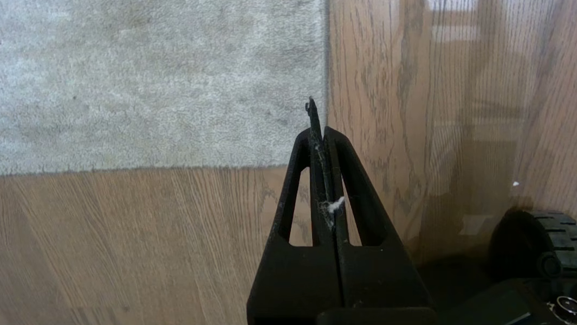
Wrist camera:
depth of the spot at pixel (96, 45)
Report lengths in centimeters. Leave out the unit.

43.3

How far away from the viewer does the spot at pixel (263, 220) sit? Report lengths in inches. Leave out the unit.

21.6

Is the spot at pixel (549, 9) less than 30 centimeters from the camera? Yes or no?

No.

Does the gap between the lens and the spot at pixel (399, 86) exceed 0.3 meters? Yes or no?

Yes.

